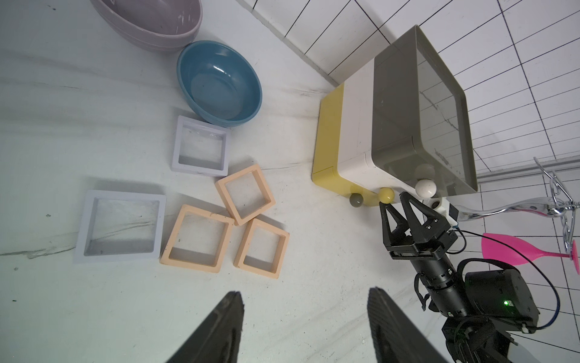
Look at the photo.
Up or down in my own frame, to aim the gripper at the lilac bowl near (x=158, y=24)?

up

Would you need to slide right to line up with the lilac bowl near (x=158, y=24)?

no

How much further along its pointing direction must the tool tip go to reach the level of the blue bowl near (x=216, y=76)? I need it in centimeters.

29.7cm

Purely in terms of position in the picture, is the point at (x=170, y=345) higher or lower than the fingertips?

lower

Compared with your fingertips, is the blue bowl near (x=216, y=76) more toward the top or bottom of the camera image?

top

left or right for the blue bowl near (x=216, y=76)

left

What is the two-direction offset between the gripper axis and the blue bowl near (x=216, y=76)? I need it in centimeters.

left by 13.1cm and up by 8.3cm

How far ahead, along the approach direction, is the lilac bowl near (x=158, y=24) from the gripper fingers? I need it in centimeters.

28.4cm

